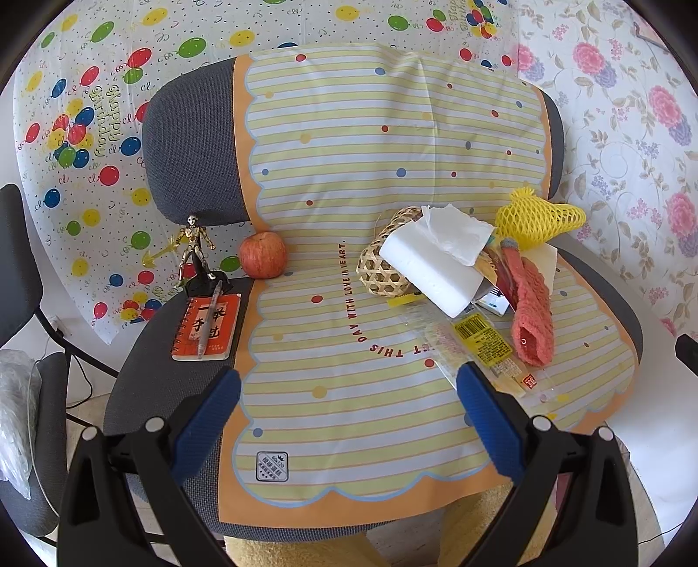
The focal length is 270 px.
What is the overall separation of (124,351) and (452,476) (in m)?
0.791

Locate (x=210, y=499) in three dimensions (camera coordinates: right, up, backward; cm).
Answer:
(-12.0, -17.9, -16.0)

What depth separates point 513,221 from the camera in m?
0.348

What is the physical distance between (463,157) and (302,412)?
1.420 feet

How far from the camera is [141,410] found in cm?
21.4

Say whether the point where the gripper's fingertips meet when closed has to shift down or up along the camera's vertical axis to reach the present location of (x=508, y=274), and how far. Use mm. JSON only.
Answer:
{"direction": "up", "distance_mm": 59}

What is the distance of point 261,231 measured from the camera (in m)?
0.412

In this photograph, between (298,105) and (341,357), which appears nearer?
(341,357)

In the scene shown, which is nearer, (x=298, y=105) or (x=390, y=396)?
(x=390, y=396)

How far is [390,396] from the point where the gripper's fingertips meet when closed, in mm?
130

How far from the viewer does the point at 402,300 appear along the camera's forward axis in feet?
1.021

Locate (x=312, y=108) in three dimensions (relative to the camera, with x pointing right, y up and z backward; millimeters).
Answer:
(-49, 258, -306)

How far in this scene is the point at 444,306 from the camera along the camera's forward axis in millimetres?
249

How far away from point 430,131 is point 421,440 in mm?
402

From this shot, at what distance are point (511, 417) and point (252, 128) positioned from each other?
412mm

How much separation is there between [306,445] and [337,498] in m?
0.057

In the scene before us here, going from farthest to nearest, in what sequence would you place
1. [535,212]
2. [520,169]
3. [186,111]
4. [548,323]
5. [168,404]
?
[520,169], [535,212], [186,111], [548,323], [168,404]

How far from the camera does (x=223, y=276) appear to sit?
0.395 metres

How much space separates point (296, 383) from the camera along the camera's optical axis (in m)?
0.259

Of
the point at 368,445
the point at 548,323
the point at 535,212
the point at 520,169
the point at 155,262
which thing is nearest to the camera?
the point at 368,445

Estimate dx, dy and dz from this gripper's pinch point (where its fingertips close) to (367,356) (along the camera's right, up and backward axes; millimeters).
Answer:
(21, -31, -147)

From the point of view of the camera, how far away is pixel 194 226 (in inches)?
13.85

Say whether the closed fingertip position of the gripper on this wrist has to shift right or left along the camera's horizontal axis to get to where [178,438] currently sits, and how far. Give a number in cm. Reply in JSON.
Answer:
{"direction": "left", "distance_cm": 4.9}

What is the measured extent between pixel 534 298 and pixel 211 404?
321 mm

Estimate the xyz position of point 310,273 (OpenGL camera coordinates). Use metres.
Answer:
(-0.057, 0.032, -0.408)

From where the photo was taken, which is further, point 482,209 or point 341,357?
point 482,209

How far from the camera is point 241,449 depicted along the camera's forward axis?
0.203 metres
